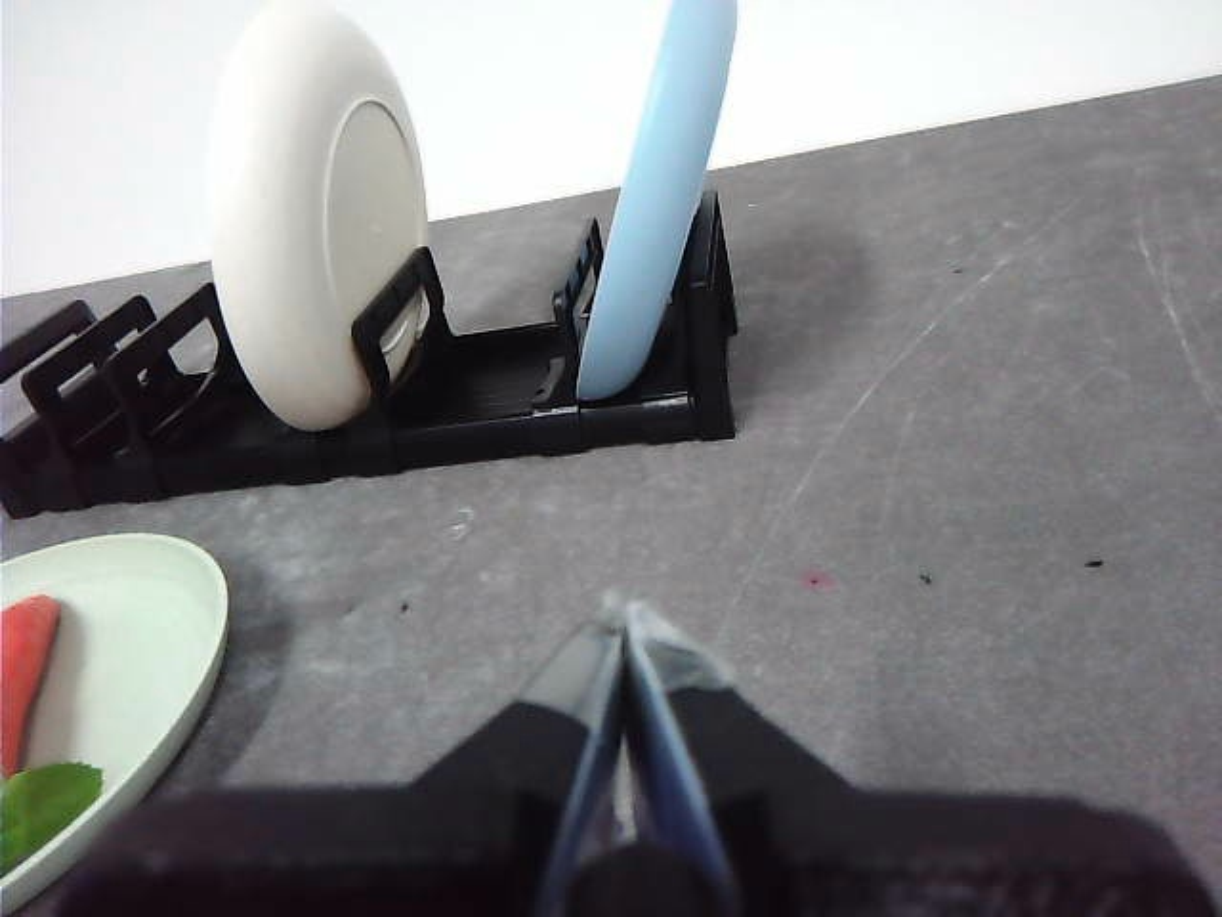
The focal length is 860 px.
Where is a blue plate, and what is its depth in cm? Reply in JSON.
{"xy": [659, 195], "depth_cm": 30.8}
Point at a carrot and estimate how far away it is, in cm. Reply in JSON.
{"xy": [27, 631], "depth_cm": 34.6}
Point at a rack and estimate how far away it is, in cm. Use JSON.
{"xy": [125, 428], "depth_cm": 48.4}
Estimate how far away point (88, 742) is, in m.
0.317
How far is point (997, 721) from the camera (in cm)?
24.6
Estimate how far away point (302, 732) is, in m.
0.301
